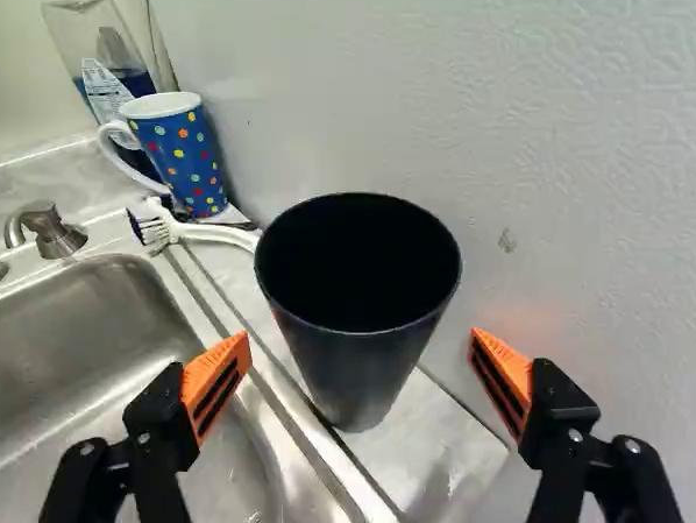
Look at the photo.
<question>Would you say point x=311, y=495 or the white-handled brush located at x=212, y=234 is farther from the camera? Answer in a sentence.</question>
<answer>The white-handled brush located at x=212, y=234 is further.</answer>
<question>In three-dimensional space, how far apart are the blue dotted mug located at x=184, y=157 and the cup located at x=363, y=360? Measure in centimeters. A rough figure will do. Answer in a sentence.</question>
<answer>I'd say 36 cm.</answer>
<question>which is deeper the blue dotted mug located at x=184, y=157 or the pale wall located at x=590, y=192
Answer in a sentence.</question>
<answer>The blue dotted mug is further.</answer>
